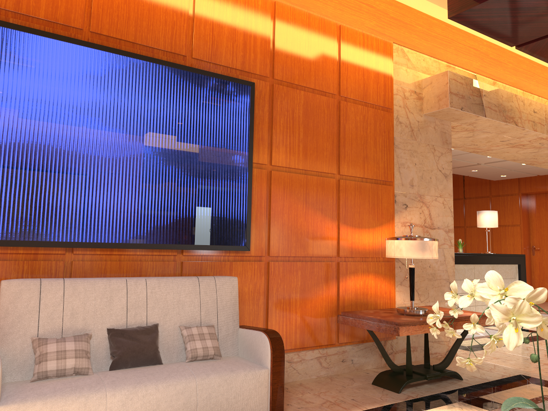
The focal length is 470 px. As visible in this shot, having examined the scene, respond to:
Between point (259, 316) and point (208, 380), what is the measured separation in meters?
1.12

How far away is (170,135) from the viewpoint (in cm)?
365

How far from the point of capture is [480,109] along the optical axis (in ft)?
18.1

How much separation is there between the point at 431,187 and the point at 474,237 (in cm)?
854

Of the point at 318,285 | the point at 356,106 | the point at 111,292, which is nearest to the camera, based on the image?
the point at 111,292

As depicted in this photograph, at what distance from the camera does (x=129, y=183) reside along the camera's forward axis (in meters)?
3.44

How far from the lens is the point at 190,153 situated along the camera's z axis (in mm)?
3731

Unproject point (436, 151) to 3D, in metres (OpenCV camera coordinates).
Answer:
(1.92, -0.42, 5.58)

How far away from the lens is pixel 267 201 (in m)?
4.18

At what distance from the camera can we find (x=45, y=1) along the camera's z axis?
130 inches

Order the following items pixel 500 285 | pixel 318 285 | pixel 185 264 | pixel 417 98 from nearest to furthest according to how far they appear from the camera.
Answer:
pixel 500 285 → pixel 185 264 → pixel 318 285 → pixel 417 98

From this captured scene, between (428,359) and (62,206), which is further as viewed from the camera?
(428,359)

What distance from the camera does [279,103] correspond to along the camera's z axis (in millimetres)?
4316

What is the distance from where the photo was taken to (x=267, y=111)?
4239mm

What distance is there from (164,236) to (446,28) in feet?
14.5

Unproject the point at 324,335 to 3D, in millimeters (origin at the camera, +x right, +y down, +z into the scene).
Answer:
(464, 1370, 4352)

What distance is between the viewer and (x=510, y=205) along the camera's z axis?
1226 centimetres

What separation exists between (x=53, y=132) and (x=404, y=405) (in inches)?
127

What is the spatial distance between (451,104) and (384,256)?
1862 mm

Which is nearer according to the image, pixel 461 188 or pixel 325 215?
pixel 325 215

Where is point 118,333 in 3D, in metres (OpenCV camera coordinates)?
(-0.99, 0.93, 3.00)

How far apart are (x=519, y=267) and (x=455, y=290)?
8.68m

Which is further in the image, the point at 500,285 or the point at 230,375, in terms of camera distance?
the point at 230,375
